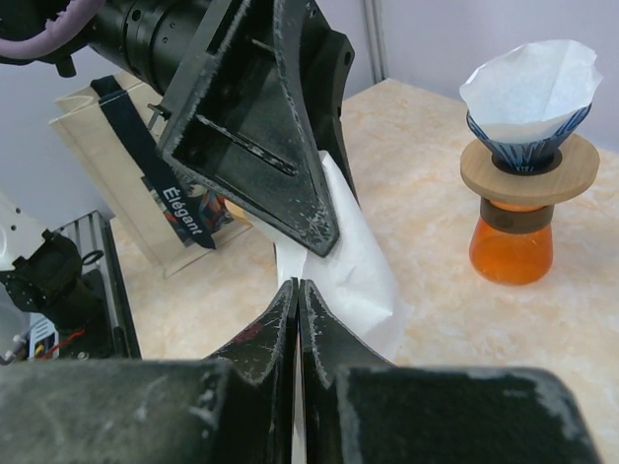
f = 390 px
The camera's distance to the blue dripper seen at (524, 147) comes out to 31.9 cm.
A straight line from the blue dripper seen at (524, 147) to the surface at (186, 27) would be 27.4 cm long.
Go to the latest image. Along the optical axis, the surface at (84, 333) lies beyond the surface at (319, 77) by 32.3 cm.
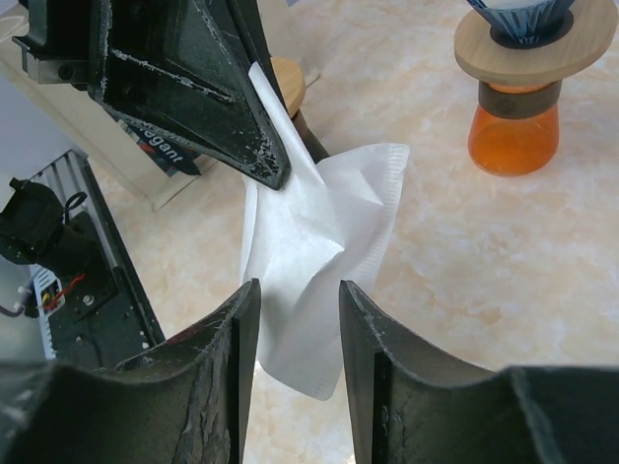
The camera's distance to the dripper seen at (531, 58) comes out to 30.2 cm.
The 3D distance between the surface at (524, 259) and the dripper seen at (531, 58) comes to 17.6 cm.
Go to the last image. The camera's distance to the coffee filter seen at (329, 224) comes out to 14.8 cm.
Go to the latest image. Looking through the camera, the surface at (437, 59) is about 54.9 cm away.
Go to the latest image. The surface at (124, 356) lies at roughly 45.1 cm from the camera.
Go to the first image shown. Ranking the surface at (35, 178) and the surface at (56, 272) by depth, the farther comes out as the surface at (35, 178).
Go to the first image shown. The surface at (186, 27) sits 18.6 cm from the camera.
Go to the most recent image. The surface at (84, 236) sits 55.8 cm from the camera.
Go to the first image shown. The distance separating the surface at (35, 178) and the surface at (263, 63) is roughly 75.1 cm.
